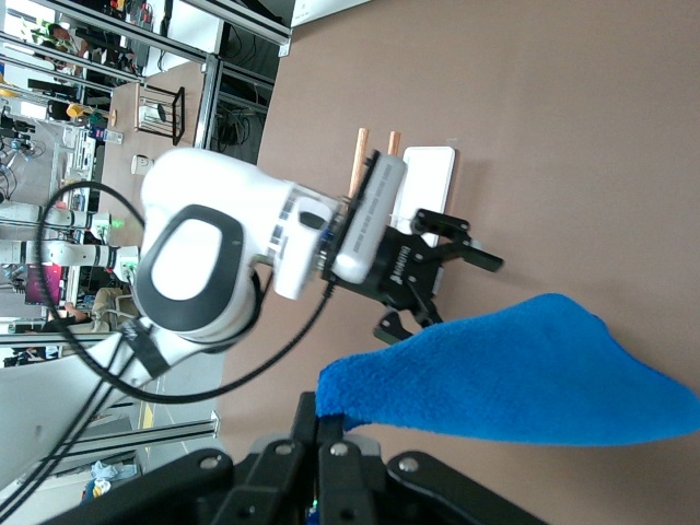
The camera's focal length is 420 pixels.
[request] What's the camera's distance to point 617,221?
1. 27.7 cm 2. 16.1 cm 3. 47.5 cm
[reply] 3
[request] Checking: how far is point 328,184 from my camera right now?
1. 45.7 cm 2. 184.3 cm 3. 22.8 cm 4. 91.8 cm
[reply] 4
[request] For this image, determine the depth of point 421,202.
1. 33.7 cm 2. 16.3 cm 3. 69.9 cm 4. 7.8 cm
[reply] 3
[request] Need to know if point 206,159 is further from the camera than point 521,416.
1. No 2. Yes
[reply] 2
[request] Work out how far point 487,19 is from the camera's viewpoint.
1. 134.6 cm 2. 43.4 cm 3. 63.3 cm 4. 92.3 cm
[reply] 3
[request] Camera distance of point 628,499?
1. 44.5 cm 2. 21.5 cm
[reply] 1
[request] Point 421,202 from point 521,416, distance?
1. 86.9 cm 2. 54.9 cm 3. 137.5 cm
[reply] 2
